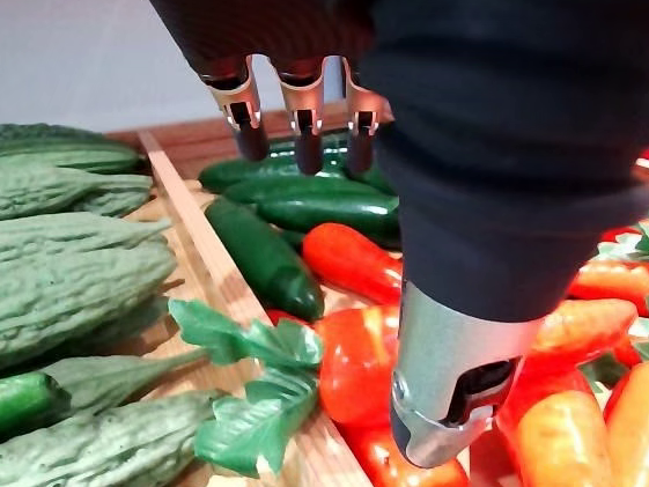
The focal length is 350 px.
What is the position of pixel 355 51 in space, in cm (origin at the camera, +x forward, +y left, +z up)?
(9.3, -0.8, 5.0)

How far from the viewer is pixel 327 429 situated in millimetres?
123

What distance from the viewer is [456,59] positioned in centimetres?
4.4

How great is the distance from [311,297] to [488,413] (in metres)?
0.148

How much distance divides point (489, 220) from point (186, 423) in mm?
139

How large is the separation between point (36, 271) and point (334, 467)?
0.157m

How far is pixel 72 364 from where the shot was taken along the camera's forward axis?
0.508 ft

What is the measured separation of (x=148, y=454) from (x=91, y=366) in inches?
2.00

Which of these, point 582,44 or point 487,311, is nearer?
point 582,44

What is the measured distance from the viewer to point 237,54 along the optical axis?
0.338 feet

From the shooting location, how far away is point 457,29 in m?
0.044

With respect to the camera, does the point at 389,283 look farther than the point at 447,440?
Yes

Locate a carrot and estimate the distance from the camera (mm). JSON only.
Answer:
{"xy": [361, 362], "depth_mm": 122}

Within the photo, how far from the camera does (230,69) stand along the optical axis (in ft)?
0.397

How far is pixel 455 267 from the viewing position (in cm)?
6.2

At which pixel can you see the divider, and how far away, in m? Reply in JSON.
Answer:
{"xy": [242, 300], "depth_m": 0.185}

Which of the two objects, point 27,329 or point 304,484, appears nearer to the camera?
point 304,484

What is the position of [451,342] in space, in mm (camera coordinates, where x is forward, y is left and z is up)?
(67, -25, -20)

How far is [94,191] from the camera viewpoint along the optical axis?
289 mm
